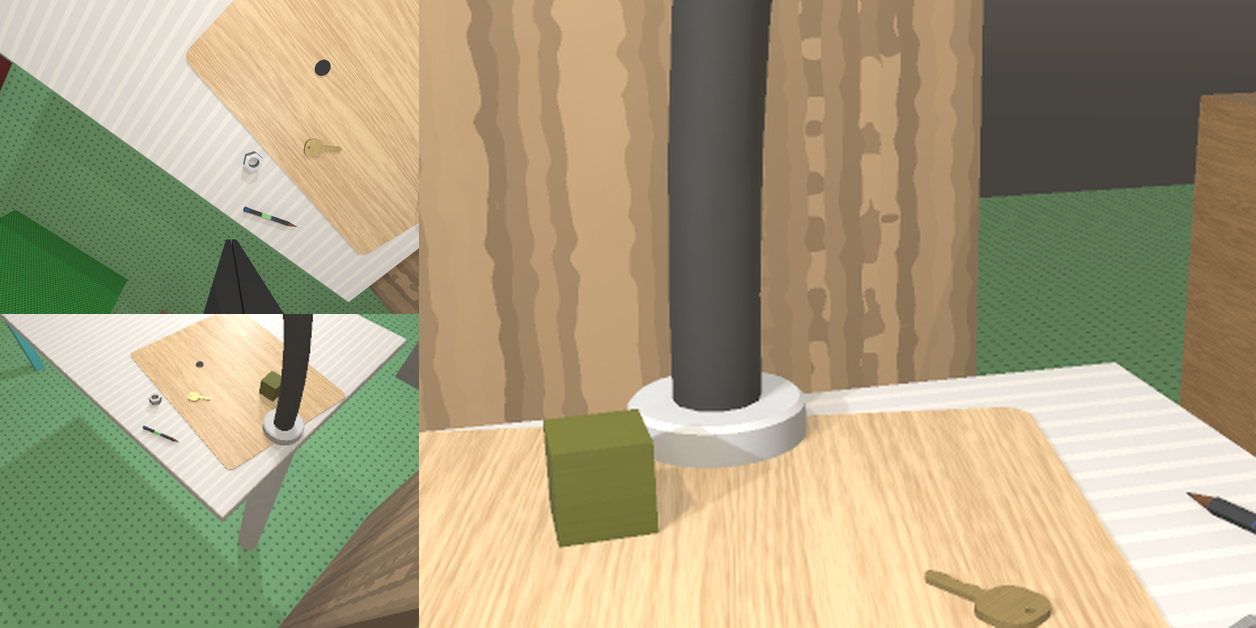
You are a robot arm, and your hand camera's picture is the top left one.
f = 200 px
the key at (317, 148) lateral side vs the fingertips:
right
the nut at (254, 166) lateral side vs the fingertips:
right
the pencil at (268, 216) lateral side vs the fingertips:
right
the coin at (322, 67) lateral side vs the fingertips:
right
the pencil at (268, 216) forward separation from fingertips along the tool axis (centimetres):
20.2
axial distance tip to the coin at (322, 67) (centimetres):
21.0
